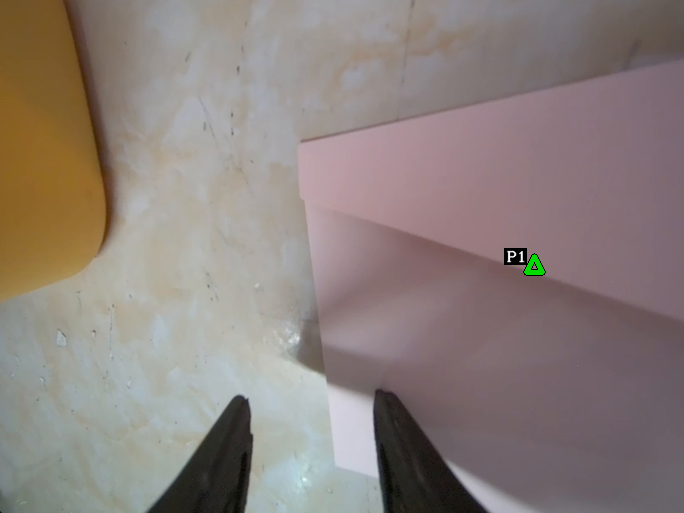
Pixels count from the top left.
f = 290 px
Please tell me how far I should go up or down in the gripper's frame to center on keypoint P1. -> up: 51 millimeters
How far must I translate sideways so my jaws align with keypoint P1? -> right: 56 millimeters
